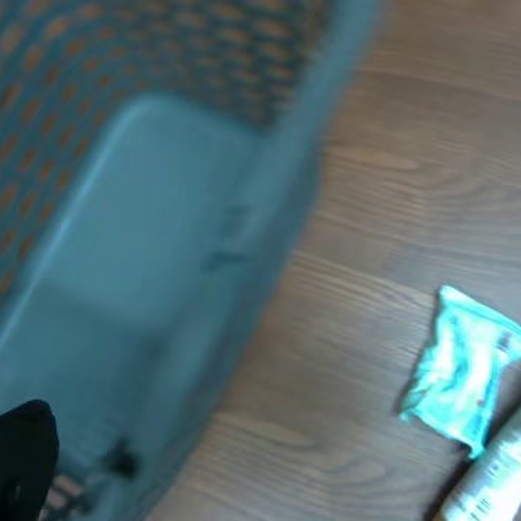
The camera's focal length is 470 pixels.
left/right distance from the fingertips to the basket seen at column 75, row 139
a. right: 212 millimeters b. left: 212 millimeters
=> b
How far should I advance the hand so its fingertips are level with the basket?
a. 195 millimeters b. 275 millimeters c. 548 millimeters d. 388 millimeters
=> d
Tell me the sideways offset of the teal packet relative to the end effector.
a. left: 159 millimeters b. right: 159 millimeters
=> b
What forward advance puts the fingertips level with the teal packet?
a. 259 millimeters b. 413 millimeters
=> a
